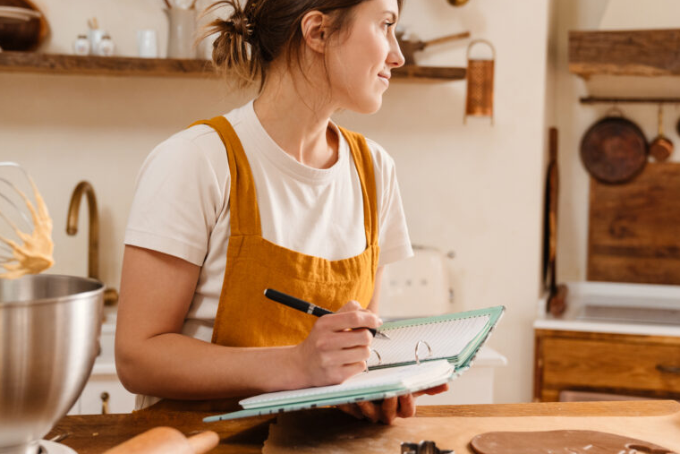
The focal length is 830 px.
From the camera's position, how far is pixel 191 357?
1126 millimetres

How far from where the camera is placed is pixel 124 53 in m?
2.62

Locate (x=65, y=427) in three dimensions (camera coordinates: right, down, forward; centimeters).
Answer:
(-33, 24, 101)

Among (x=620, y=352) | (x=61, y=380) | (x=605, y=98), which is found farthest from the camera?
(x=605, y=98)

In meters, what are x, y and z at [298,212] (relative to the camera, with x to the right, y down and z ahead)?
(-0.07, -0.02, 1.35)

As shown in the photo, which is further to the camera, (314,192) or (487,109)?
(487,109)

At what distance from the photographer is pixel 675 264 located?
3037 millimetres

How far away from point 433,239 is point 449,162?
0.26 metres

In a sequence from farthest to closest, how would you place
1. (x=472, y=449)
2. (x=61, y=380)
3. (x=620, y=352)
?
(x=620, y=352)
(x=472, y=449)
(x=61, y=380)

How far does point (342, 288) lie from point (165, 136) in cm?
150

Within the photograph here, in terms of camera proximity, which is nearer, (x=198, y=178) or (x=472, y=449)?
(x=472, y=449)

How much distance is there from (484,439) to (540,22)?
2.03 meters

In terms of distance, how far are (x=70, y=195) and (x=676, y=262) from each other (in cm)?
215

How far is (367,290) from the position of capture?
56.5 inches

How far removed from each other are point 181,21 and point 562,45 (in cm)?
146

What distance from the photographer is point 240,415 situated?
0.88 meters

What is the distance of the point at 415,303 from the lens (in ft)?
8.49

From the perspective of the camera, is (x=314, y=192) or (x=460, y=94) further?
(x=460, y=94)

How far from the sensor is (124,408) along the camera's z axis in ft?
7.74

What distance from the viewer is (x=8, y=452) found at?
30.9 inches

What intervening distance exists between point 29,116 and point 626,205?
2.11m

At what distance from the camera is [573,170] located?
3116 mm

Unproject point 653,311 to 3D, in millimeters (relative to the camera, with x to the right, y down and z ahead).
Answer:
(1091, 293, 2838)
